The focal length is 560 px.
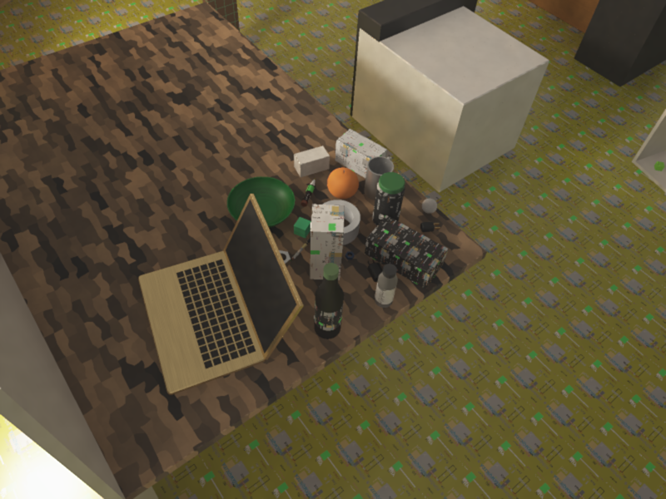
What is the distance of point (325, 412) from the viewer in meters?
1.882

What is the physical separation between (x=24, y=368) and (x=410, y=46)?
200.3 cm

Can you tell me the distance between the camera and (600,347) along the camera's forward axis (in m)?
2.071

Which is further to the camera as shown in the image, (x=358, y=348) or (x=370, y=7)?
(x=370, y=7)

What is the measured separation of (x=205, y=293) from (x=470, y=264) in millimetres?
651

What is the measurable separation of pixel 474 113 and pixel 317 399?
1.266 metres

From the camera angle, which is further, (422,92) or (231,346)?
(422,92)

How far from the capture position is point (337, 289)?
1.112 meters

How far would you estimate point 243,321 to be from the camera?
1.241 metres

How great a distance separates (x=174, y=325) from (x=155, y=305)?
0.236 feet

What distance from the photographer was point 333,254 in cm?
124.7

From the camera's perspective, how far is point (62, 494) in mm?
1696

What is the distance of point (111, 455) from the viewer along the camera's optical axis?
1070 millimetres

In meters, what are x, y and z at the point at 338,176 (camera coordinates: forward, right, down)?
(1.436, 0.014, -0.188)

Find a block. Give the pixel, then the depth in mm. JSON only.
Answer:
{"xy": [311, 161], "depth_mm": 1501}

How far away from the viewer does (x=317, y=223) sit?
1.197 m

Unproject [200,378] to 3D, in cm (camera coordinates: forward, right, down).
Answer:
(115.7, -27.7, 27.0)

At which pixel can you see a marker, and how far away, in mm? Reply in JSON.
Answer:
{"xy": [308, 194], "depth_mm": 1473}

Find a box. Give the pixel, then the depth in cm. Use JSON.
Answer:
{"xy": [325, 238], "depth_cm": 120.2}

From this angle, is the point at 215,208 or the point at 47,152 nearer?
the point at 215,208
